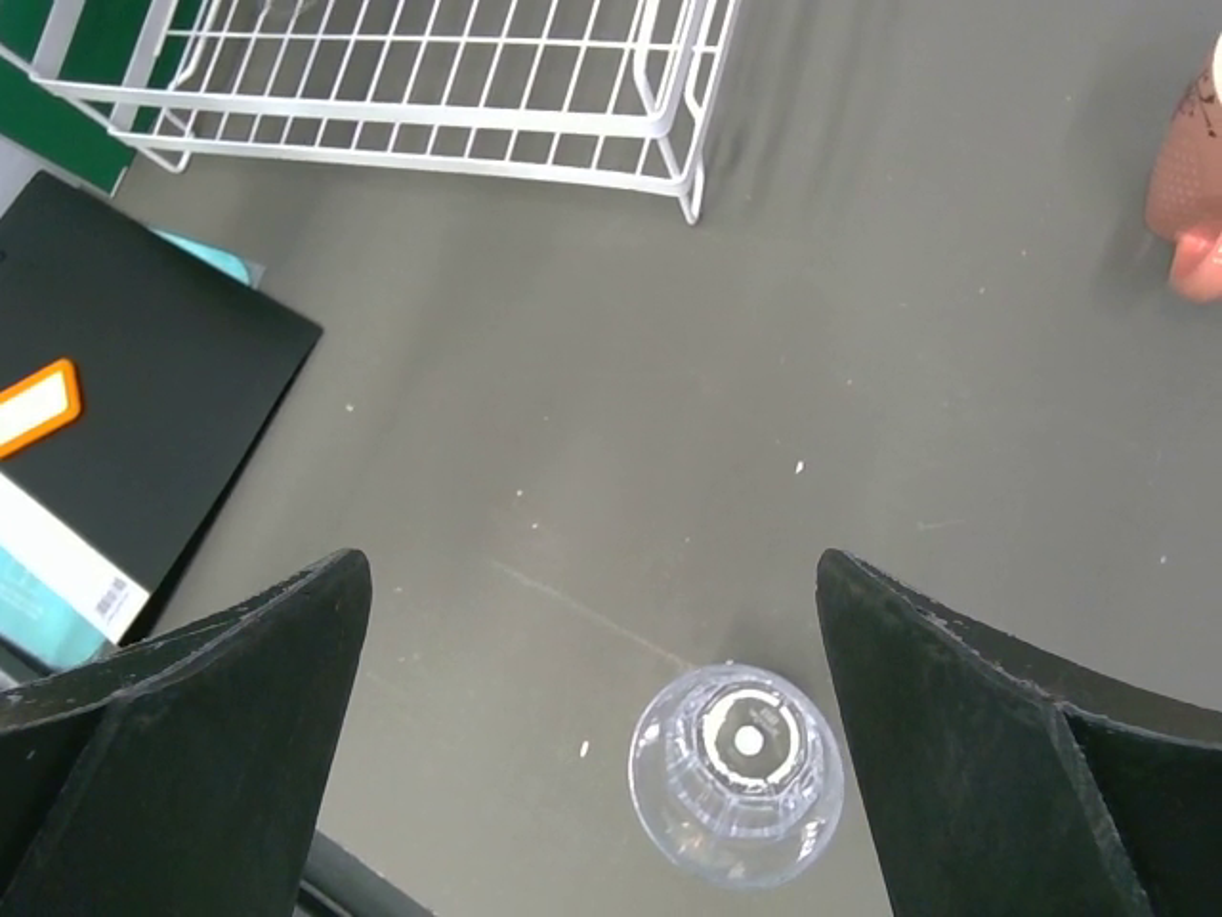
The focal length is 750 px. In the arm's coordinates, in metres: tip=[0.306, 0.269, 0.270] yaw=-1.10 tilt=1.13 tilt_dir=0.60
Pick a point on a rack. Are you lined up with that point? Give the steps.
Rack: at (545, 90)
Where the gripper would land if lowered straight down: (728, 619)
Error right in the image ≈ -0.099 m
Error up in the image ≈ 0.322 m
Image right, in the arm's axes = (cos(yaw), sin(yaw)) = (cos(-1.10), sin(-1.10)) = (0.454, -0.891)
Image up, in the arm's axes = (-sin(yaw), cos(yaw)) = (0.891, 0.454)
Move = error right × image right + error up × image up = -0.099 × (0.454, -0.891) + 0.322 × (0.891, 0.454) = (0.242, 0.234) m
Goal = tip + move = (0.306, 0.269) + (0.242, 0.234) = (0.548, 0.503) m
Length of the move = √(0.242² + 0.234²) = 0.337 m
Lined up (within 0.02 m)? 0.337 ≥ 0.02, so no
